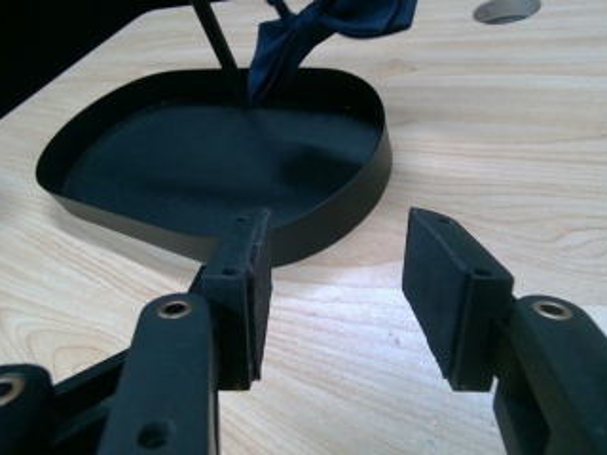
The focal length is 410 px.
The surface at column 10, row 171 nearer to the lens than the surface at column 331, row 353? No.
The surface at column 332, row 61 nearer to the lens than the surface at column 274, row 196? No.
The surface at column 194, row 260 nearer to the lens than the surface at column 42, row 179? Yes.
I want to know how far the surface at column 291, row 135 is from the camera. Approx. 297 millimeters.
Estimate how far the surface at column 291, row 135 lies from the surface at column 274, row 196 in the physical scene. Approx. 60 millimeters.
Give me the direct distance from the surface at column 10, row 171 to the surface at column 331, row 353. Approx. 400 millimeters.
